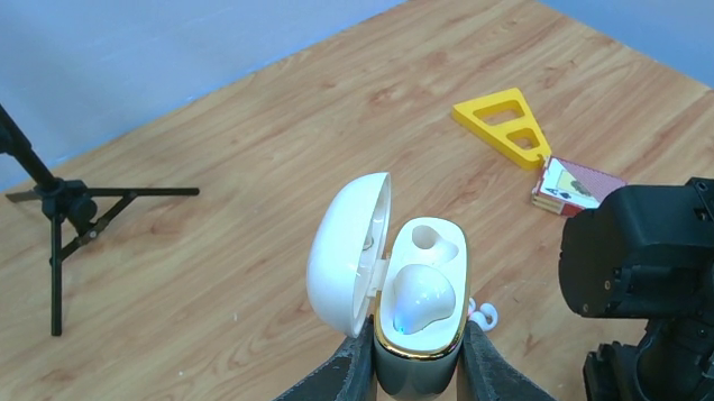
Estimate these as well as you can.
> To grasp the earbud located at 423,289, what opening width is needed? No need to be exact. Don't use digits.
Fourteen millimetres.
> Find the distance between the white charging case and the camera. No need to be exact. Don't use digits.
One hundred six millimetres.
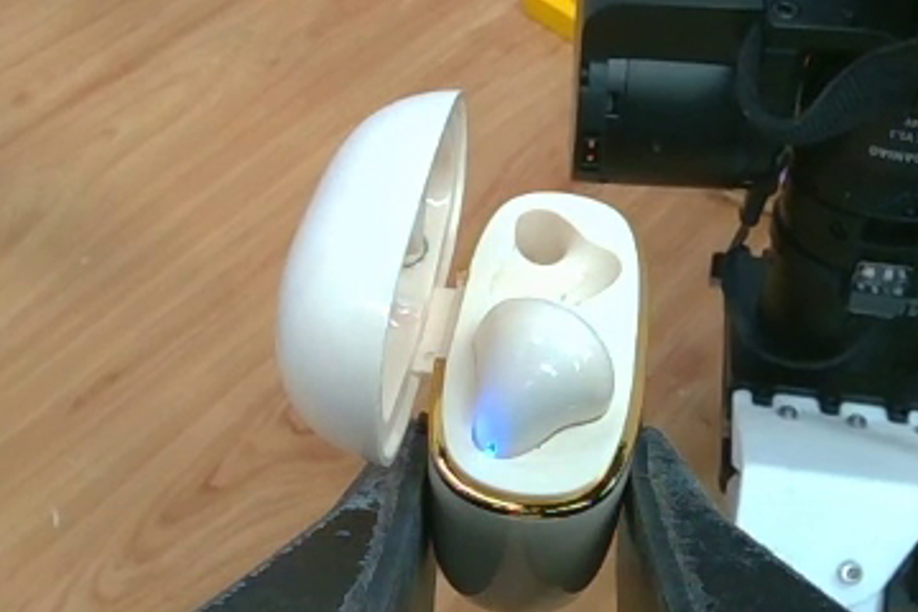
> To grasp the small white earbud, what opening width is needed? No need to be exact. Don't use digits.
Fourteen millimetres.
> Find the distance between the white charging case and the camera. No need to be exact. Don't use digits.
One hundred eight millimetres.
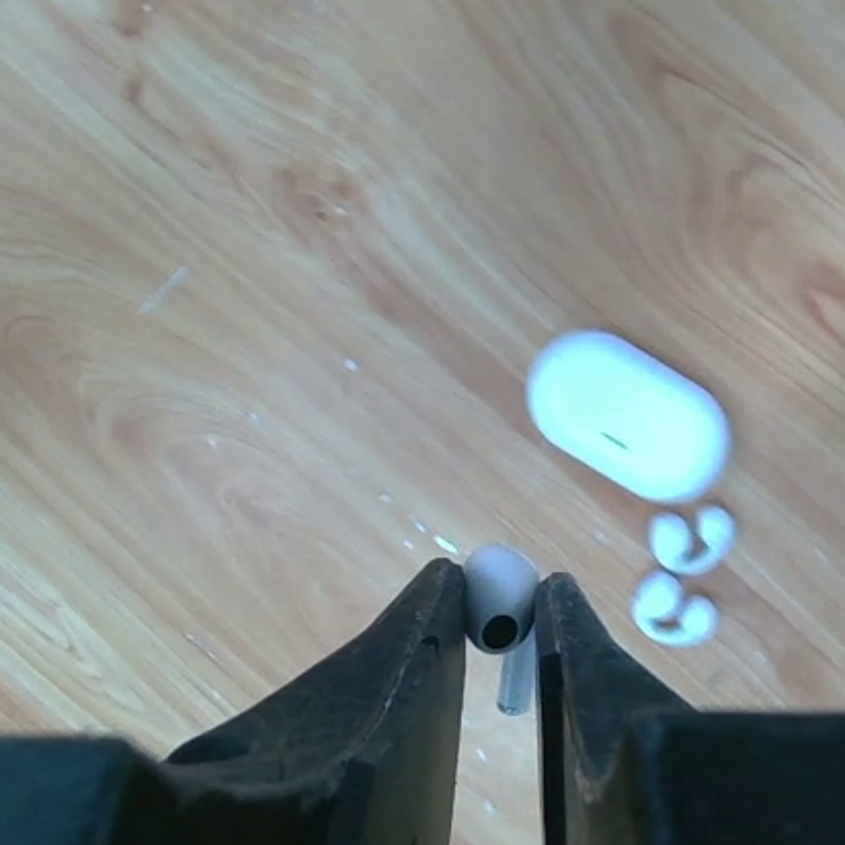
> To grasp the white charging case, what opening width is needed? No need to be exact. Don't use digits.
Thirty-nine millimetres.
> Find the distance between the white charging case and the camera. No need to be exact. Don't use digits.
Two hundred seventy-two millimetres.
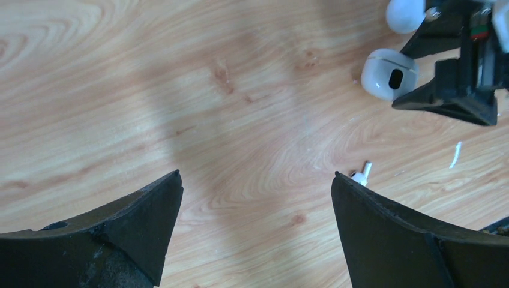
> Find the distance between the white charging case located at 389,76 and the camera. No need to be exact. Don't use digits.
Two hundred thirty-eight millimetres.
